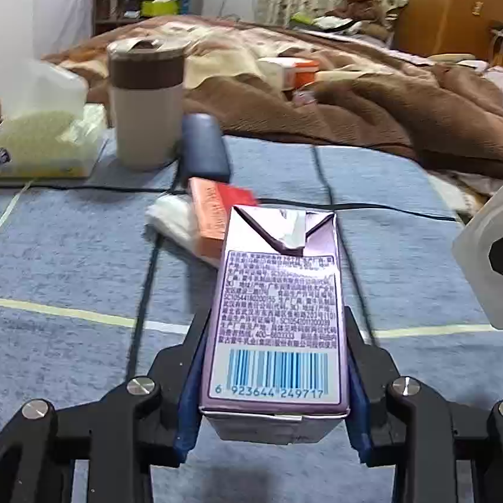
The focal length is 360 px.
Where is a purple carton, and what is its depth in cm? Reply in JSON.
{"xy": [275, 378], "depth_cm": 8.2}
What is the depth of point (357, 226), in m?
0.35
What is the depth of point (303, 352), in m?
0.09
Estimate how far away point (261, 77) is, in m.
0.76
